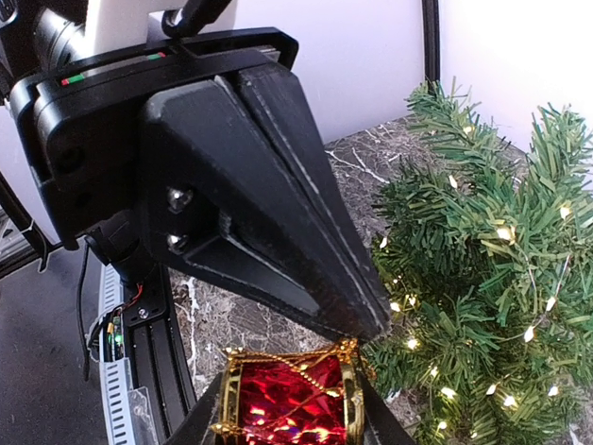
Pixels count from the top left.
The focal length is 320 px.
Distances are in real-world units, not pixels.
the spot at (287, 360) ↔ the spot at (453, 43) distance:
808 millimetres
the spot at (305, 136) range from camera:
83 millimetres
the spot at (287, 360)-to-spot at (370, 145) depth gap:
563 millimetres
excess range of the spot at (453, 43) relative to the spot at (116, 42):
558 millimetres
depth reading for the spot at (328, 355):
78 millimetres
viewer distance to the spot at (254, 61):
86 millimetres
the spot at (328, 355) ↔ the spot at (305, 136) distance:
57 millimetres
